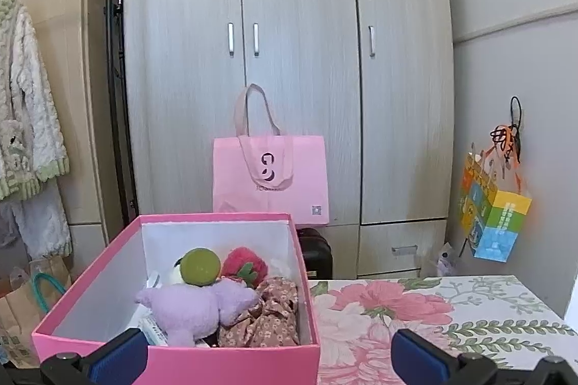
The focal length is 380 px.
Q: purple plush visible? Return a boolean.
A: true
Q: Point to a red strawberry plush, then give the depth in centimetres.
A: (245, 262), 41.3cm
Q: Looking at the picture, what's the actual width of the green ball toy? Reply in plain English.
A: My estimate is 4.1cm.
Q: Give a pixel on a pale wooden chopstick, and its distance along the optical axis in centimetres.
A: The camera can't see the pale wooden chopstick from here.
